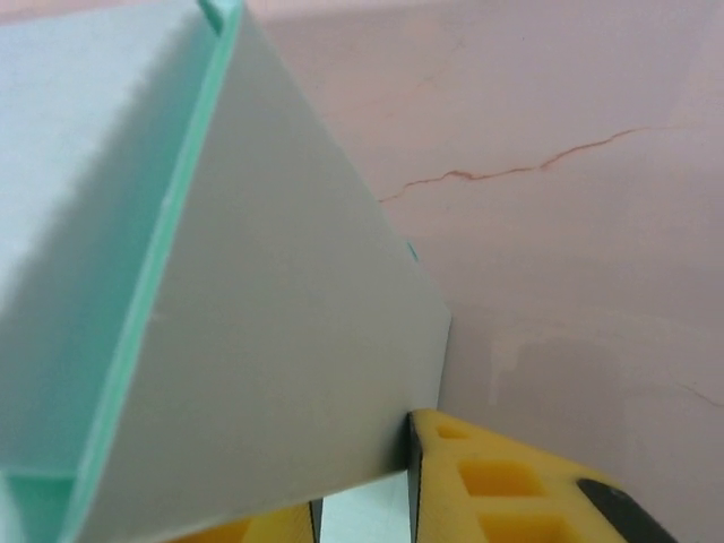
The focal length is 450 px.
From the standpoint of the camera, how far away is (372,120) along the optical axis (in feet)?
0.488

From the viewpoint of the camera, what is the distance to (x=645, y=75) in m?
0.119

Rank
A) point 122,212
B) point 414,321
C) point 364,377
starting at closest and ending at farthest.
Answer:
point 122,212, point 364,377, point 414,321

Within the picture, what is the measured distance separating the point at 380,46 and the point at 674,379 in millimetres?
134

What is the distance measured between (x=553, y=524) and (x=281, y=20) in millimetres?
188

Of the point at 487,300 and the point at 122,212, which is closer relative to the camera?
the point at 122,212

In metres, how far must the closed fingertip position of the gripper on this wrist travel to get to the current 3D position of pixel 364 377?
0.028

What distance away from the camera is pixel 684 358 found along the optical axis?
0.331 feet

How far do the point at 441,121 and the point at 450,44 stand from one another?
2.8cm

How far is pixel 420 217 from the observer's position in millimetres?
134

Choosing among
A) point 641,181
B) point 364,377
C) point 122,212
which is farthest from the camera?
point 641,181

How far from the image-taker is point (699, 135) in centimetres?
11.1

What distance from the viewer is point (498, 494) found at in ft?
0.232

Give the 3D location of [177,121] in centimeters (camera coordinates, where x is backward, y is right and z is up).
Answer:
(-4.0, -1.7, 1.4)

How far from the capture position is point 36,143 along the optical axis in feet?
0.129

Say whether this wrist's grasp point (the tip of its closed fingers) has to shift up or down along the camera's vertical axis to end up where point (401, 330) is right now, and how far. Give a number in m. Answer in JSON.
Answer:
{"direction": "up", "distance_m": 0.022}

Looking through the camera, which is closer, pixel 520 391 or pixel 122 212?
pixel 122 212

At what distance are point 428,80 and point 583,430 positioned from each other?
0.366ft

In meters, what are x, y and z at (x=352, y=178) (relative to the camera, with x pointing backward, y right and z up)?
(-0.065, -0.001, 0.014)

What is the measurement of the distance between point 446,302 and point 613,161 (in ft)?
0.190

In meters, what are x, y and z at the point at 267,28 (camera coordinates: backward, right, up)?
(-0.179, -0.037, 0.098)

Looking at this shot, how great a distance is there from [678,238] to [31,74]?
5.01 inches

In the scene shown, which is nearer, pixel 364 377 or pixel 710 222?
pixel 364 377

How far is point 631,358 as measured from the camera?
0.105 metres

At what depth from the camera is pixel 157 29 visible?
4.1 centimetres

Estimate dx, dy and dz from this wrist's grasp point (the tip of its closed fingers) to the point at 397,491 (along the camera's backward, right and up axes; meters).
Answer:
(-0.024, 0.009, -0.025)

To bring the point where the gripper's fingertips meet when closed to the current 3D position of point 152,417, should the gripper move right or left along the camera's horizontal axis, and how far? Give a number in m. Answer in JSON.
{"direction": "left", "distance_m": 0.018}
